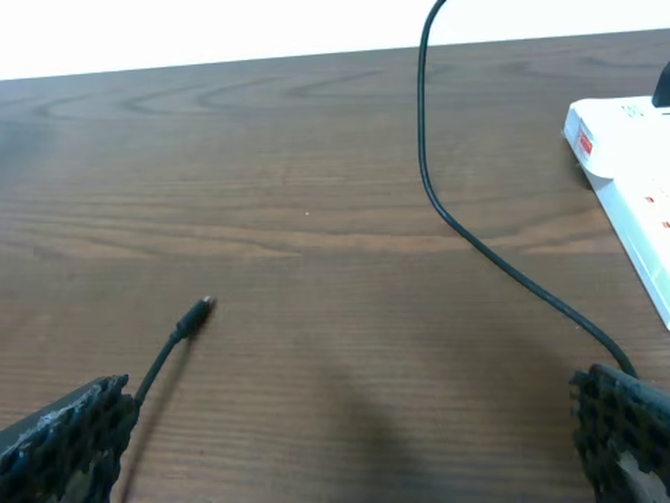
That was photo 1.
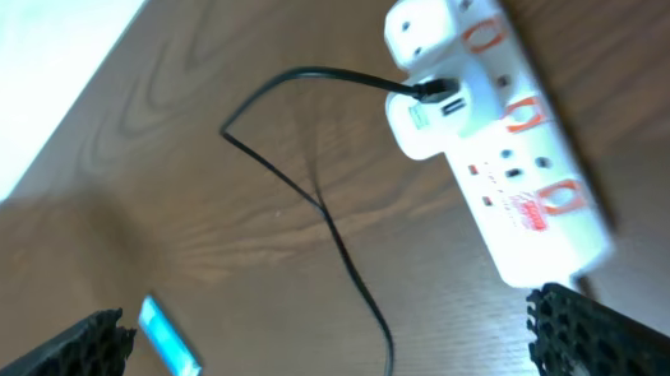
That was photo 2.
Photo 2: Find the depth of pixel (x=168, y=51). 48.6 cm
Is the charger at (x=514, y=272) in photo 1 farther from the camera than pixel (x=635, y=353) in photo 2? yes
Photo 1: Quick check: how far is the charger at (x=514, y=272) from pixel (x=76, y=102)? 52.7 cm
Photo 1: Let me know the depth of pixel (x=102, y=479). 8.6 cm
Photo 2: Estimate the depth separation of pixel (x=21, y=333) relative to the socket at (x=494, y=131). 72.8 cm
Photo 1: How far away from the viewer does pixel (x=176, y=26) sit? 55.4 cm
